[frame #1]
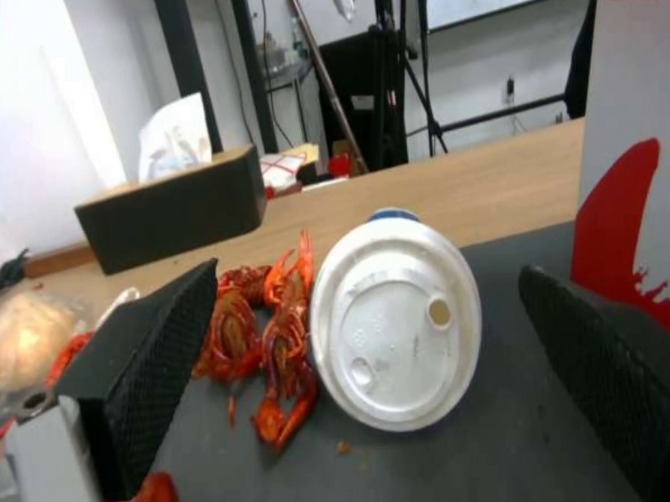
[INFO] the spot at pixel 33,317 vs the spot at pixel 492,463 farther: the spot at pixel 33,317
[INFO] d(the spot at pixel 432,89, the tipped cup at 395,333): 252.8 centimeters
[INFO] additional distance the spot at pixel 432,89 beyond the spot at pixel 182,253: 197.6 centimeters
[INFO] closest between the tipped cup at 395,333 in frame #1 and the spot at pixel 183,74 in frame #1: the tipped cup at 395,333 in frame #1
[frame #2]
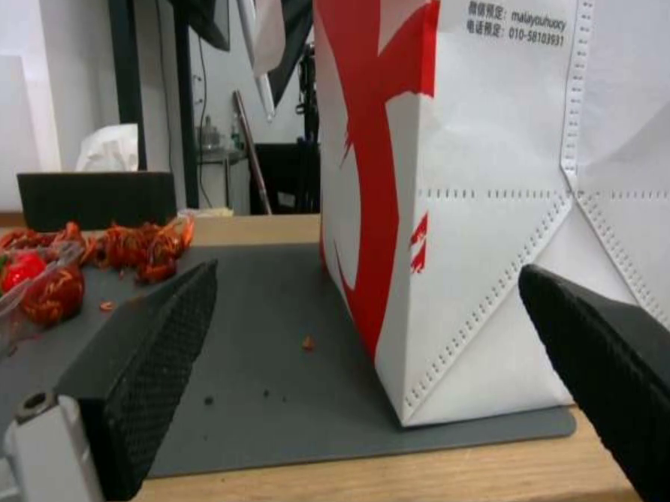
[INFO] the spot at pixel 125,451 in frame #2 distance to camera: 7.4 centimeters
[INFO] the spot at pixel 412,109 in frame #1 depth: 236.6 centimeters
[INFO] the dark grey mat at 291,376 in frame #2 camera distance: 24.5 centimeters
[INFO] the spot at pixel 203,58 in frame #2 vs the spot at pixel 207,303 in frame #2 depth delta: 244.6 centimeters
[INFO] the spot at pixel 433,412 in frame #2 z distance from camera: 19.7 centimeters
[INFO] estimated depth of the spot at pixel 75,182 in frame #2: 64.3 centimeters
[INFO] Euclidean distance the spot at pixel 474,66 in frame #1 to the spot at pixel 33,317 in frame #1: 260.1 centimeters
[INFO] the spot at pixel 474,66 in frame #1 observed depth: 242.6 centimeters
